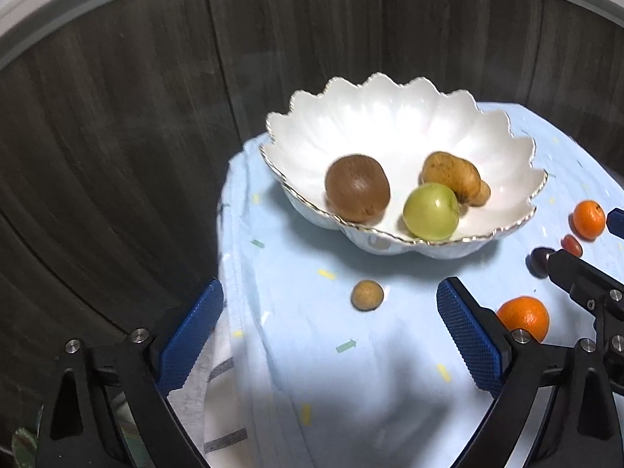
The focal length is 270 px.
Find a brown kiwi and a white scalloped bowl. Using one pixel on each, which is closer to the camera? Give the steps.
Brown kiwi: at (355, 182), depth ≈ 21.3 cm
White scalloped bowl: at (382, 119), depth ≈ 35.1 cm
Comparison: 21.3 < 35.1
Closer: brown kiwi
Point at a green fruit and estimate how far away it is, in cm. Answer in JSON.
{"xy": [432, 203], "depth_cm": 19.9}
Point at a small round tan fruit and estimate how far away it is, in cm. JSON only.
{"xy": [368, 294], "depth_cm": 18.2}
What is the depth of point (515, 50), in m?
0.40
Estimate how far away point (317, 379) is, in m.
0.15
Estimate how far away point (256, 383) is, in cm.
14.8
